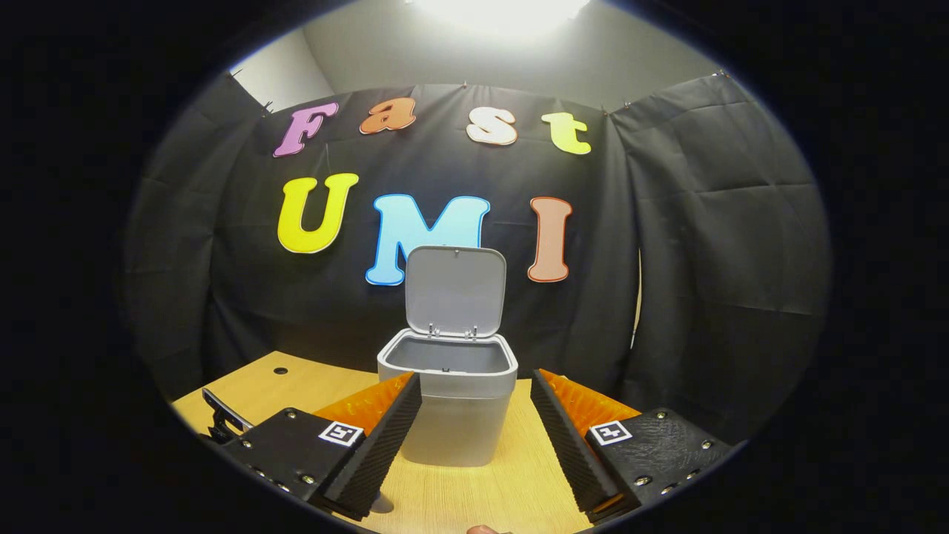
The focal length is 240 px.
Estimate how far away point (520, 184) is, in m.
0.687
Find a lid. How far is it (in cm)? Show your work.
Location: (456, 275)
Opposite edges: (405, 289), (504, 294)
Size in the image = √((504 − 405)² + (294 − 289)²) = 99 px
True size ≈ 18.8 cm
Distance from the camera = focal length × true size / size in the image = 240 × 18.8 / 99 = 45.6 cm
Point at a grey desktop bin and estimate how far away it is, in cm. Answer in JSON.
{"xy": [449, 347], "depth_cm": 44.9}
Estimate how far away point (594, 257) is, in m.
0.738
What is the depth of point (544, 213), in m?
0.690
